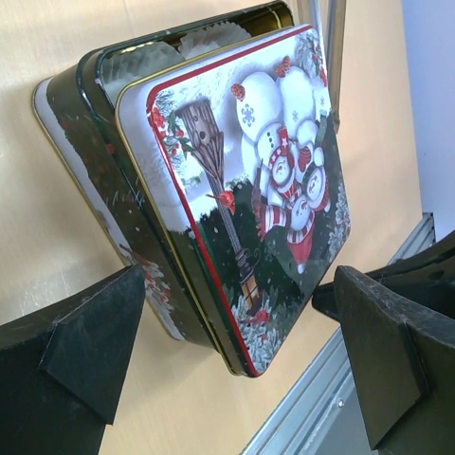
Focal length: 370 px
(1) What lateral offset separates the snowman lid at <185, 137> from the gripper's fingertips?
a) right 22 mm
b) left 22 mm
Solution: b) left 22 mm
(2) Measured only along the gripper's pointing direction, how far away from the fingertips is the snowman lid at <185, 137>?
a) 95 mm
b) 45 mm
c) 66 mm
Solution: b) 45 mm
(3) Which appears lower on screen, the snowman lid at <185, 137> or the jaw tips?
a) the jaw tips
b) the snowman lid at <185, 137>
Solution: a) the jaw tips
